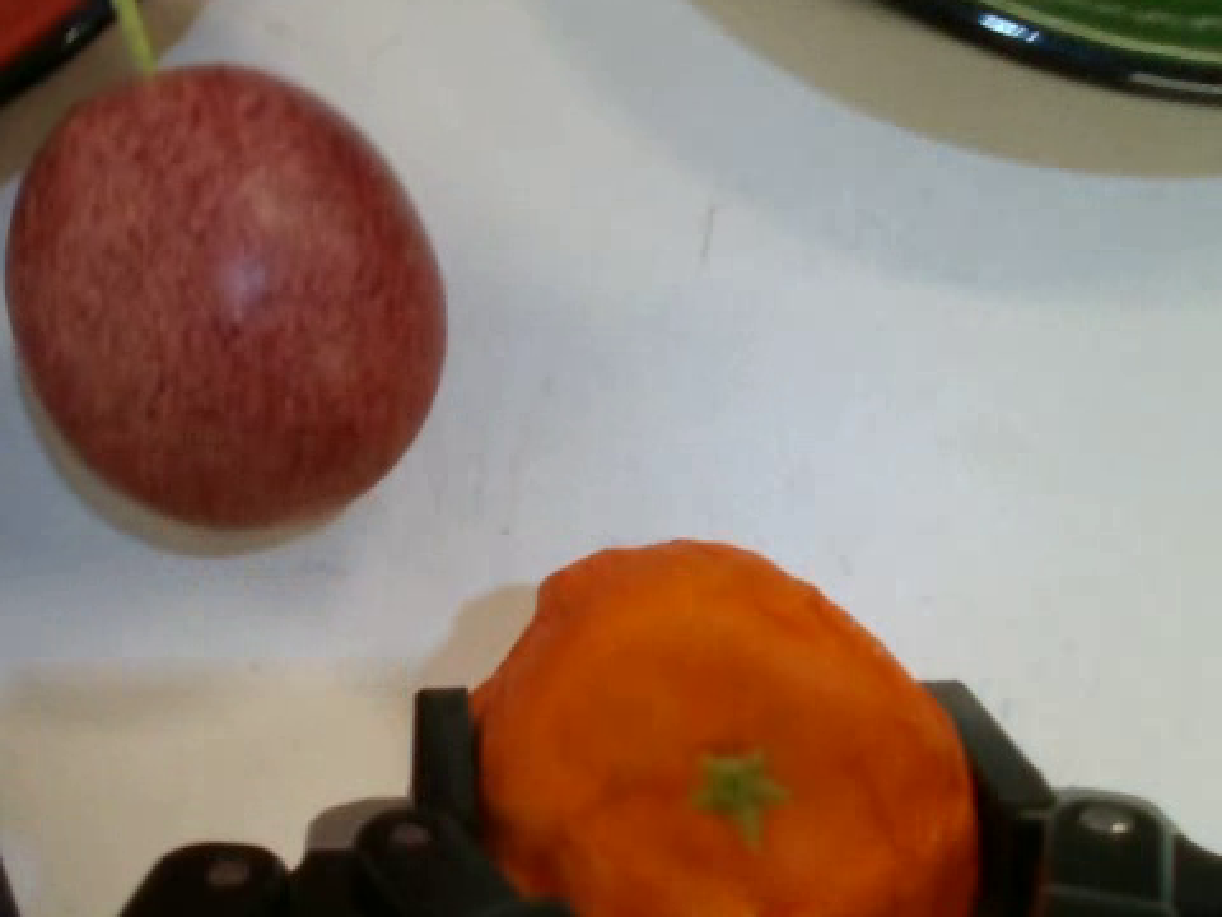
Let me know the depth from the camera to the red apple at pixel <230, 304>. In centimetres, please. 20.4 centimetres
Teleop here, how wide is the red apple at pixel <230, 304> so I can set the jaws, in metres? 0.060 metres
